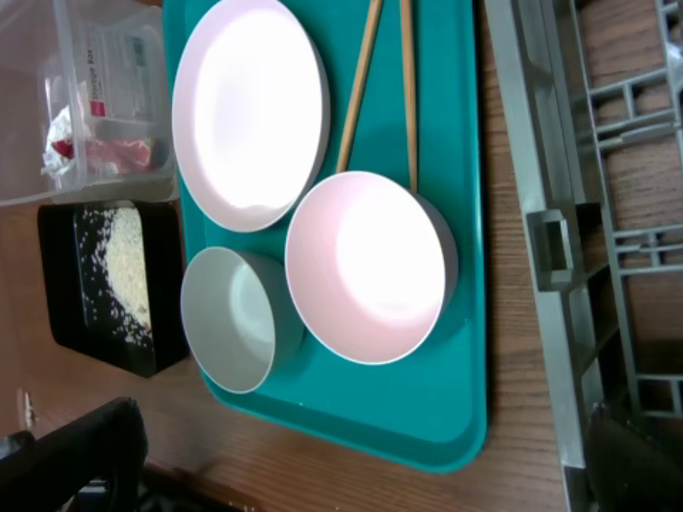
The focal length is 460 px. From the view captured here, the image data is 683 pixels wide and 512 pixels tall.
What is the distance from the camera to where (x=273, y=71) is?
37.0 cm

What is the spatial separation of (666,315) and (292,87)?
0.29 m

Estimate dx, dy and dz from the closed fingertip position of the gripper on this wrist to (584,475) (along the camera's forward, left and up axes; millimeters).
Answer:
(74, -87, -48)

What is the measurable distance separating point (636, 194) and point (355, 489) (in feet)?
0.99

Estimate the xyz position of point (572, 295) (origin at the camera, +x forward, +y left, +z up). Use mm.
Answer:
(174, -90, -15)

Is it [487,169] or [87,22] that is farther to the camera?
[87,22]

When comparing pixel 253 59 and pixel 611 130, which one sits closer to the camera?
pixel 611 130

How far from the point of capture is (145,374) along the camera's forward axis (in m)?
0.49

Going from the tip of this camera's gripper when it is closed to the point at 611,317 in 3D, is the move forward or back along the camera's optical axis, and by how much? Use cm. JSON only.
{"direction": "forward", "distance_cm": 13.4}

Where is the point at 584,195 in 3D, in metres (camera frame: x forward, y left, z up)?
(0.194, -0.105, 0.026)

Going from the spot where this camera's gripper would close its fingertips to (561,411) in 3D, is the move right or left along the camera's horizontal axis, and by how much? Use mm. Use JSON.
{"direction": "right", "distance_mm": 77}

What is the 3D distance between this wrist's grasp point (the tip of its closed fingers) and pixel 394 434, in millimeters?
267

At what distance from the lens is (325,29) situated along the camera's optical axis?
337mm

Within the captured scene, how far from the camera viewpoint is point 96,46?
1.288 ft

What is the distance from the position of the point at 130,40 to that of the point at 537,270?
412 millimetres

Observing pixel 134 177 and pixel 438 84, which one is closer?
pixel 438 84

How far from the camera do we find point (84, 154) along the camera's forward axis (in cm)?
38.7

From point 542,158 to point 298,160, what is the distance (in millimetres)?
229

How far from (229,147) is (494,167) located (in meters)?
0.24

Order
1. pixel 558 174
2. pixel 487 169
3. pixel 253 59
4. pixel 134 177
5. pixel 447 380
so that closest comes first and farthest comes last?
pixel 558 174
pixel 487 169
pixel 447 380
pixel 253 59
pixel 134 177

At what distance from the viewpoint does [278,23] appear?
1.154 feet

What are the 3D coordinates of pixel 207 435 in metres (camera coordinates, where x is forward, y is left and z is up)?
(0.505, 0.145, -0.195)

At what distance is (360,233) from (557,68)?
165 mm

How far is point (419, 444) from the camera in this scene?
326 mm

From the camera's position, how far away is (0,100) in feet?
1.94

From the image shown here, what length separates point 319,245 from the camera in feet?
1.08

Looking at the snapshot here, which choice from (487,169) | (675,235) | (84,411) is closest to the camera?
(675,235)
